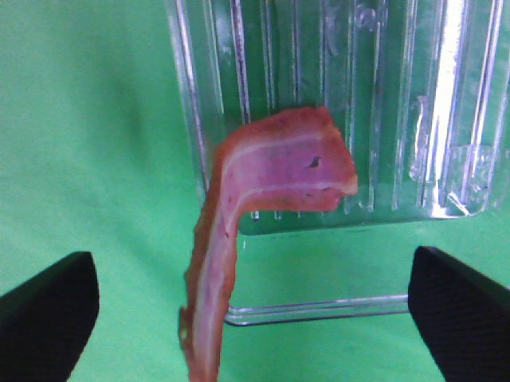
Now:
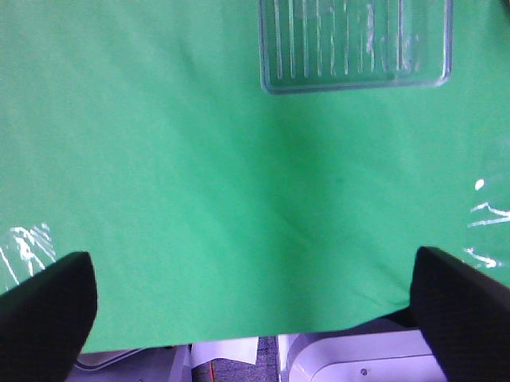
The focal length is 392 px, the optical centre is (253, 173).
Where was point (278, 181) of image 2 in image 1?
[258, 356]
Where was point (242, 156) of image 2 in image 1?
hidden
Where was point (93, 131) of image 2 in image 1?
out of view
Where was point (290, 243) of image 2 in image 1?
out of view
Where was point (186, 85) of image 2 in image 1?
[94, 242]
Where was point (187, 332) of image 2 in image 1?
out of view
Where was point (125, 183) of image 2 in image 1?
hidden
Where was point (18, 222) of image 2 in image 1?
out of view
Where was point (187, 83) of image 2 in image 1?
[96, 239]
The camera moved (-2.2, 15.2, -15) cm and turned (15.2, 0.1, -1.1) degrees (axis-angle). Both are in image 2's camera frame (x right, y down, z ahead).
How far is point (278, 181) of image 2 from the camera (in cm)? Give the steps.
Same point in image 1: (258, 356)
Lens distortion: small
Without the rotation = (258, 356) rotated by (-15.2, -0.1, 1.1) degrees = (253, 505)
Parallax in y = 505 - 181 = 324 px
Pixels from centre = 505 - 173 = 332 px
Depth = (focal length × move down - pixels from centre × move ahead) / parallax = (392 × 15.2 - 332 × (-15)) / 324 = (5958.4 - (-4980)) / 324 = 10938.4 / 324 = 33.8 cm
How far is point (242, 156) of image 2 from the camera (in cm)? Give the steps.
Same point in image 1: hidden, so can't triangulate
Depth ≈ 33.4 cm
